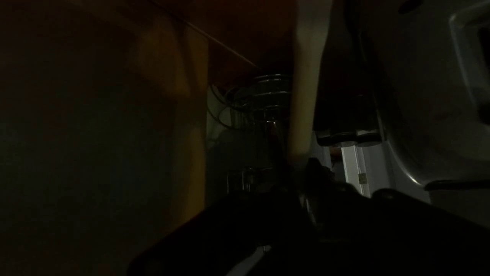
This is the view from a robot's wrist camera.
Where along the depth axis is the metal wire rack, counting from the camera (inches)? 16.2 in
